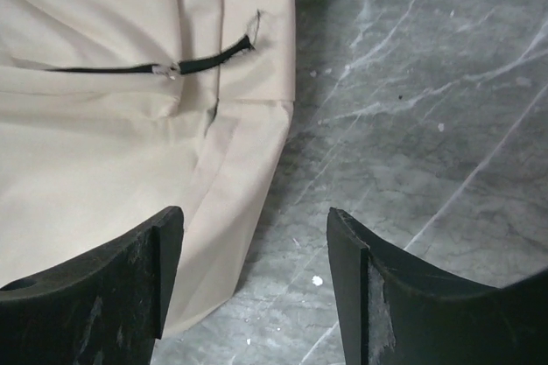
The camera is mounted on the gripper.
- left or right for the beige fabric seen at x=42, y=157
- Left.
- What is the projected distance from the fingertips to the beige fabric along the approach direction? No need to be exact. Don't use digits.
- One hundred four millimetres.
